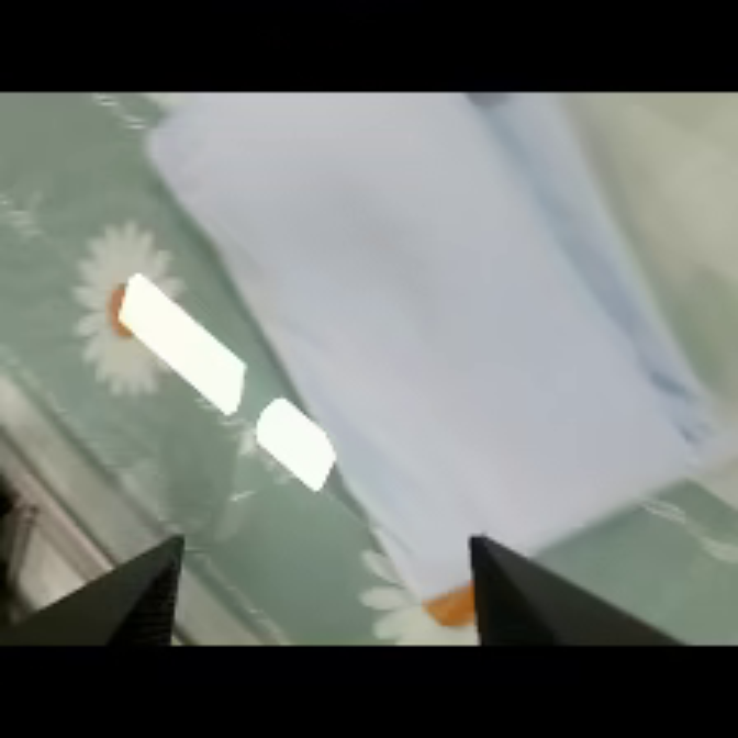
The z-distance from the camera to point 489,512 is sixteen inches.
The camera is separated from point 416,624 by eighteen inches.
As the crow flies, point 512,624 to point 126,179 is eighteen inches.
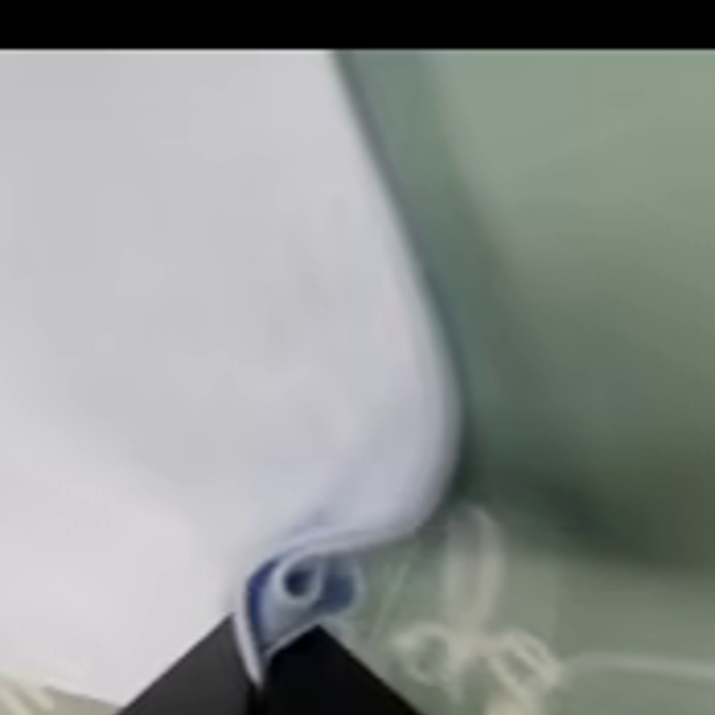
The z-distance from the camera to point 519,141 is five inches.
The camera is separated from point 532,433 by six inches.
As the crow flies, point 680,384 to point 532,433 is one inch.
